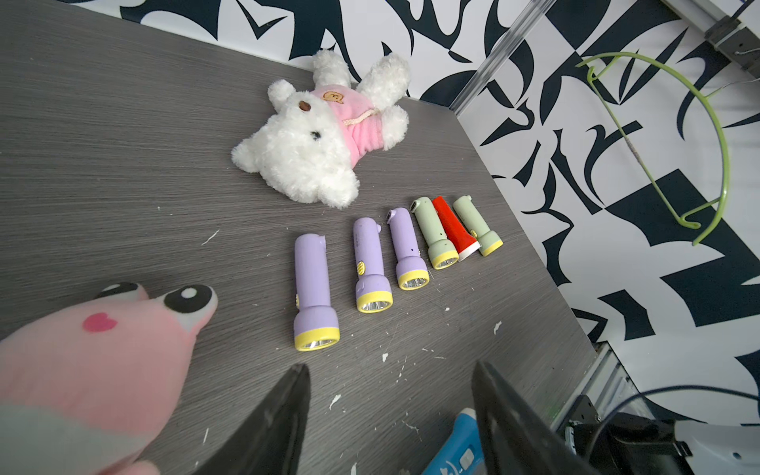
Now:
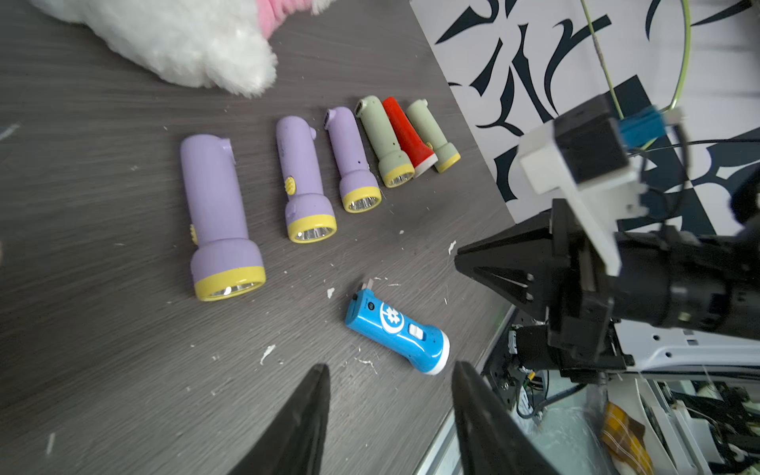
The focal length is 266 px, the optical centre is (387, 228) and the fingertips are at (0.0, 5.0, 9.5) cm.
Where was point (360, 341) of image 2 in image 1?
[407, 406]
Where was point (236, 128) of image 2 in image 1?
[327, 225]
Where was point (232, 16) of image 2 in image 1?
[337, 163]
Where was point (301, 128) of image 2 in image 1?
[370, 226]
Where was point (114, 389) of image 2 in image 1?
[241, 406]
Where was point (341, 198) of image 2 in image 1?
[396, 277]
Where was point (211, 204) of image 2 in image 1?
[310, 280]
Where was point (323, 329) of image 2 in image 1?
[378, 389]
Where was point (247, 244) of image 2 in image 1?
[329, 310]
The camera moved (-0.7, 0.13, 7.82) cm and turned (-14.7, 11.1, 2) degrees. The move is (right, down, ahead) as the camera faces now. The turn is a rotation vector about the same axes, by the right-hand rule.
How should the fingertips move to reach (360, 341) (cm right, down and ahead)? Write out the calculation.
Match in image 1: (407, 406)
Lens distortion: small, but non-square pixels can throw off triangulation
Depth ≈ 27.7 cm
Right of the camera ≈ -2.8 cm
Down from the camera ≈ 11.1 cm
From the fingertips = (right, down, depth) - fingertips = (-2.8, 11.1, 27.7) - (0.0, 5.0, 9.5) = (-2.8, 6.1, 18.2) cm
If I closed now, would that point be between the fingertips? no
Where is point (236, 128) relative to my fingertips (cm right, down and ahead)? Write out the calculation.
Match in image 1: (327, 225)
Lens distortion: small
Corrected for the turn = (327, 225) rotated by (14.7, -11.1, -2) degrees = (265, 156)
Parallax in x = 265 - 236 = 29 px
Pixels from centre = 265 - 387 = -122 px
Depth = (focal length · move right - pixels from centre · move ahead) / parallax = (266 · (-0.7) - (-122) · 7.82) / 29 = (-186.2 - (-954.04)) / 29 = 767.84 / 29 = 26.5 cm
Right of the camera ≈ -15.1 cm
Down from the camera ≈ -9.4 cm
From the fingertips = (right, down, depth) - fingertips = (-15.1, -9.4, 26.5) - (0.0, 5.0, 9.5) = (-15.1, -14.4, 17.0) cm
If I closed now, would that point be between the fingertips? no
